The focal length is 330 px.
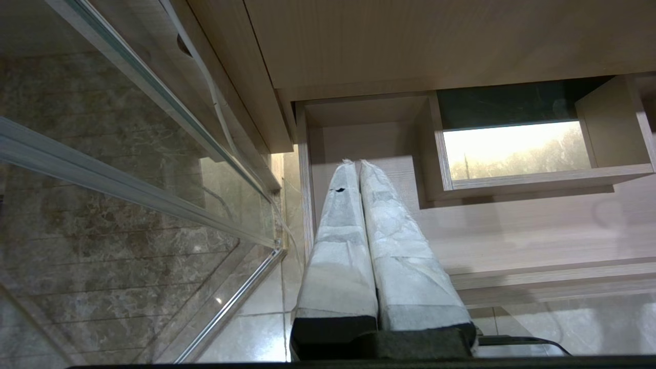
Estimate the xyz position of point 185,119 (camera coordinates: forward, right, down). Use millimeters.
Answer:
(400, -166, -90)

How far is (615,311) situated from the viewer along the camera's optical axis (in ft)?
2.96

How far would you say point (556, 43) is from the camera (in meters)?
0.46

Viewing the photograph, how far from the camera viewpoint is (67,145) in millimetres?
206

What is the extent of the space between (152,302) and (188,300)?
0.326ft

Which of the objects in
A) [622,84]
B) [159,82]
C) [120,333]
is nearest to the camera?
[159,82]

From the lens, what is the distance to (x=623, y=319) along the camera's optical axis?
0.90 metres

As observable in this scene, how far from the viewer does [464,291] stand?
0.55 meters

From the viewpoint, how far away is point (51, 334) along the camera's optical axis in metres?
0.91

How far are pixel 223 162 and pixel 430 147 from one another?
398mm

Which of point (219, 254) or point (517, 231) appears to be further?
point (219, 254)

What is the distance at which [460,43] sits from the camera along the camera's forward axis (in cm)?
45.0

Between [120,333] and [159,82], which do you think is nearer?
[159,82]

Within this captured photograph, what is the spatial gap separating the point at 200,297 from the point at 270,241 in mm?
258

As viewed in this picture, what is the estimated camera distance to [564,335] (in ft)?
2.93

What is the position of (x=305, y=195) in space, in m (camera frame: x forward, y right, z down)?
(0.615, -0.034, 0.004)

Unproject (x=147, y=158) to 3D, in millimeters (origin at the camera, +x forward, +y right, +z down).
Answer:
(306, -162, -32)

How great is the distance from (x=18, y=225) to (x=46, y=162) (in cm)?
108.4

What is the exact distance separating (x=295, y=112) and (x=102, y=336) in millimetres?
805

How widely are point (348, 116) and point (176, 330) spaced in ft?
2.36

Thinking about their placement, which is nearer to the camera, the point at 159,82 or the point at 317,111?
the point at 159,82

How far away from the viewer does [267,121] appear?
2.100 feet

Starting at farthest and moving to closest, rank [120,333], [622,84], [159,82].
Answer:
[120,333] > [622,84] > [159,82]
